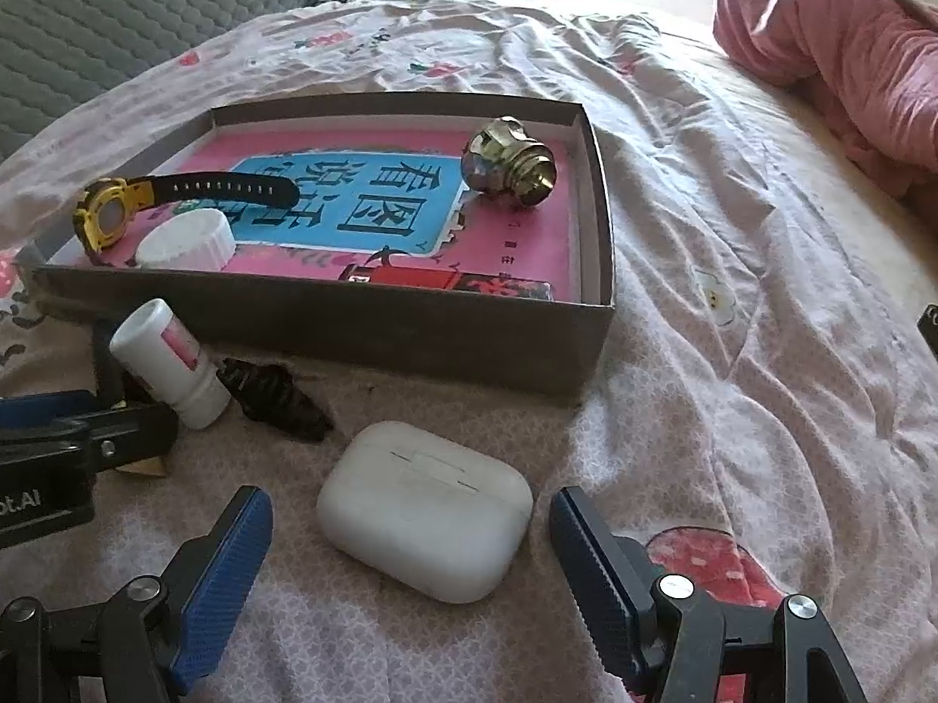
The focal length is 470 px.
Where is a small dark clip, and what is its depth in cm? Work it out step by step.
Pixel: (276, 401)
Edges: (236, 358), (312, 443)
Apparent size = √((312 − 236)² + (443 − 358)²) = 114 px
Real size ≈ 4.0 cm
Depth = focal length × real size ÷ apparent size = 470 × 4.0 ÷ 114 = 16.5 cm
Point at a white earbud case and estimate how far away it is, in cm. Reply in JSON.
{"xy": [424, 510], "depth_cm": 12.1}
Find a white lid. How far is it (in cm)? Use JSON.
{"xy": [187, 240], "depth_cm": 19.2}
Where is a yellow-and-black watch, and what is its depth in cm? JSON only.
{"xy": [121, 208], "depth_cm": 22.9}
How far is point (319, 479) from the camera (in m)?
0.14
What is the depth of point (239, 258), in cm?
20.8
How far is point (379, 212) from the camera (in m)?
0.23
